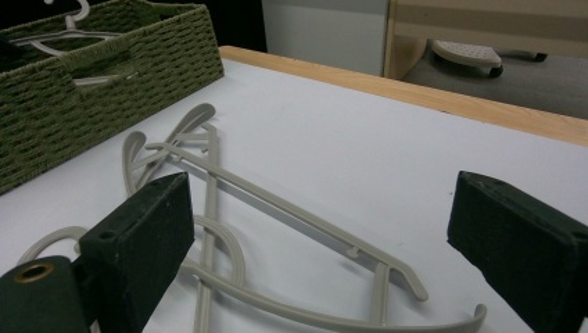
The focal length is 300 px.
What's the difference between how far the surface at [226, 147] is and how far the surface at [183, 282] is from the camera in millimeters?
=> 136
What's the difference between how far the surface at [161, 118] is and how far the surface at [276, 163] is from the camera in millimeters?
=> 107
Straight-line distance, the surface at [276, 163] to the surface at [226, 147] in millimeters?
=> 76
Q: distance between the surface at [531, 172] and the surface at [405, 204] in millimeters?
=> 135
